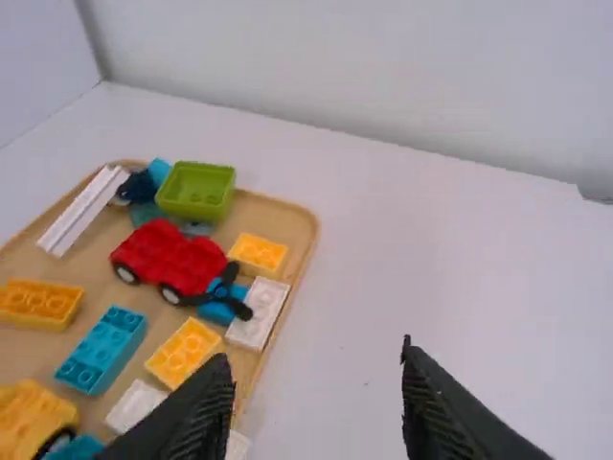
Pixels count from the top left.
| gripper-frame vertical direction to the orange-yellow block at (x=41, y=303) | Down. |
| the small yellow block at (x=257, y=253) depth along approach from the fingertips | 23.0 centimeters. |
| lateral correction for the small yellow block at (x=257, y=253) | Left. |
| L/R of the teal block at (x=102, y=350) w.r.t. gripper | Left. |
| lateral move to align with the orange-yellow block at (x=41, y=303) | Left by 21.8 centimeters. |
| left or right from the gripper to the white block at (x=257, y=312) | Left. |
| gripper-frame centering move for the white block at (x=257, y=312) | Left by 4.9 centimeters / down by 12.5 centimeters. |
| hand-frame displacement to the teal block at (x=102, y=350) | Left by 15.6 centimeters / down by 12.3 centimeters / forward by 13.6 centimeters. |
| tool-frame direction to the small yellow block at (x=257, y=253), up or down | Down. |
